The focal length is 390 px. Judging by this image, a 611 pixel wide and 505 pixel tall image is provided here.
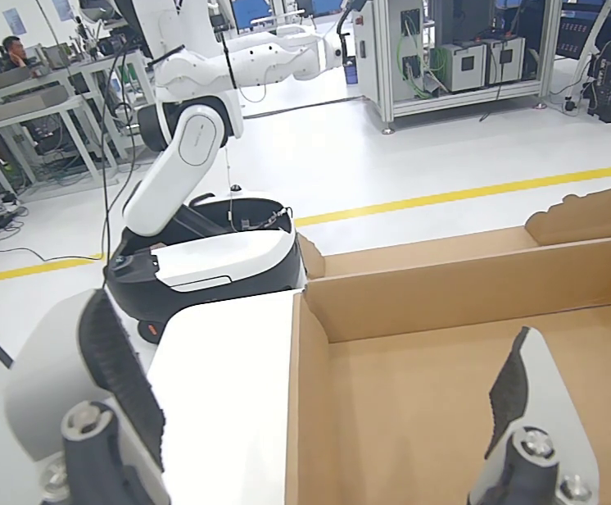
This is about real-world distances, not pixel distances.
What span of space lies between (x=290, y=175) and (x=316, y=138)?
0.62 meters

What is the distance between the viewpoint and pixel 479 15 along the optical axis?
3.13 meters

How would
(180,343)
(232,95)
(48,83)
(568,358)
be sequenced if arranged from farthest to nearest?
(48,83), (232,95), (180,343), (568,358)

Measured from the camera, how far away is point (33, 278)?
223.4cm

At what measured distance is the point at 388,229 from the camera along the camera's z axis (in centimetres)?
194.7

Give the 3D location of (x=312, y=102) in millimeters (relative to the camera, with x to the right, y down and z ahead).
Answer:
(70, -1441, 4016)

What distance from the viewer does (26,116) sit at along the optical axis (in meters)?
3.12

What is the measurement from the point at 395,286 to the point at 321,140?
2.93 meters

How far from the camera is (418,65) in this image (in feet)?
9.71

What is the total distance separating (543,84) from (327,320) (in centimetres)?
333.6

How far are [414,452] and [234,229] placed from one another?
1.42 metres

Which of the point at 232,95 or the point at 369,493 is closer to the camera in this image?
the point at 369,493

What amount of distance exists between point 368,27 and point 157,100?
223.7 cm

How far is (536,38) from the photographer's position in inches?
115.61

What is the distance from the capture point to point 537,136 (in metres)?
2.55

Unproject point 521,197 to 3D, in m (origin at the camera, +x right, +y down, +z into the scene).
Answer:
(1.089, -0.276, 1.990)

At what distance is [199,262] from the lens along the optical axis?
132.6cm

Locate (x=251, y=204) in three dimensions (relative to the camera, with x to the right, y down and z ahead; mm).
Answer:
(-219, -193, 1652)

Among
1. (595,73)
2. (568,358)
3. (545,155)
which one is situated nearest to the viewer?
(568,358)

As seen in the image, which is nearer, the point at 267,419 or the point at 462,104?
the point at 267,419

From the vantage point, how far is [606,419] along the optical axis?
0.26 m

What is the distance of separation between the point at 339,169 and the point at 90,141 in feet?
7.52
